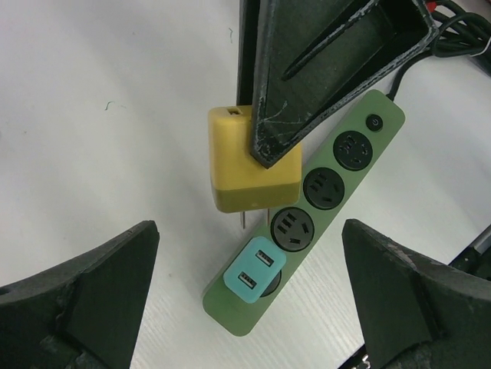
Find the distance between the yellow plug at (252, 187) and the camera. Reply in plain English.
The distance from the camera to the yellow plug at (252, 187) is 0.148 m.

